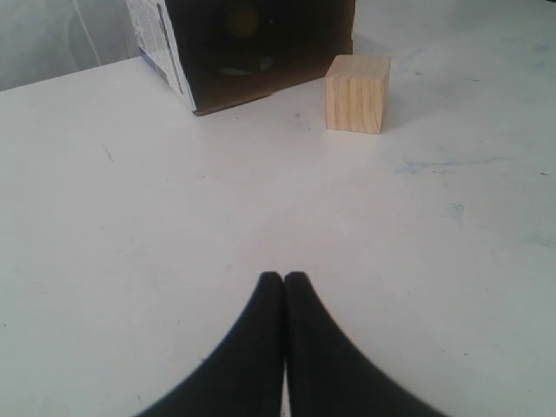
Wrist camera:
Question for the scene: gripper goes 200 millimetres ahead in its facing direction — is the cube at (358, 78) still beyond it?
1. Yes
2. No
1
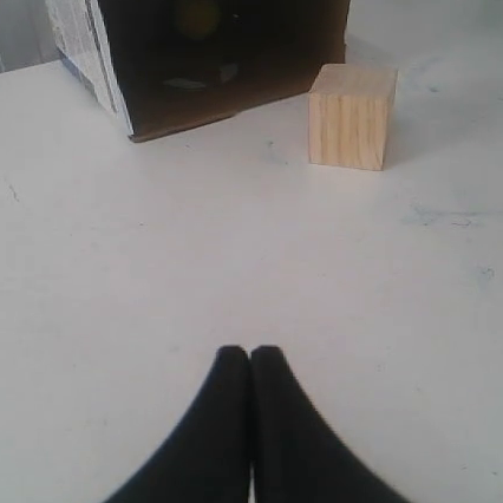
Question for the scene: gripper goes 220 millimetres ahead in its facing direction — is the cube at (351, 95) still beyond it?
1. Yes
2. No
1
